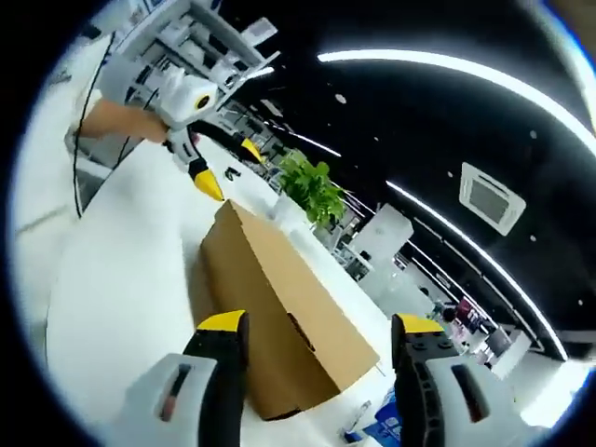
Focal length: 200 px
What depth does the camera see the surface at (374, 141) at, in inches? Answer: 131.0 in
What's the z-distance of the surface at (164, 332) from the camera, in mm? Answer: 125 mm
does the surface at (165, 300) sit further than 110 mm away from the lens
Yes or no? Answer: yes
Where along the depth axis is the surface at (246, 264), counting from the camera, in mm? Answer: 204 mm
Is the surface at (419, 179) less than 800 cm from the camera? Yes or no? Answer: yes
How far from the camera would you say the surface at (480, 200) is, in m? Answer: 1.919 m
